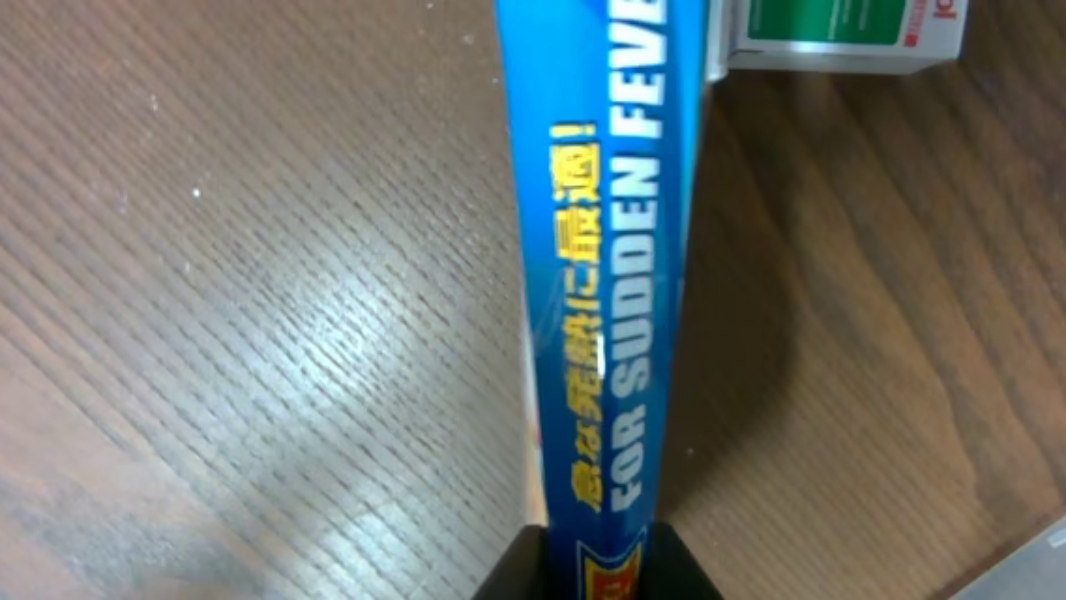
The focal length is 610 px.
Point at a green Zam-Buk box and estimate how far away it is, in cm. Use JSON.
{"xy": [830, 36], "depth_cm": 13.5}
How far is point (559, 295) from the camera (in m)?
0.07
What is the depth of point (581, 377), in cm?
7.0
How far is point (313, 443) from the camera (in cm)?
18.7
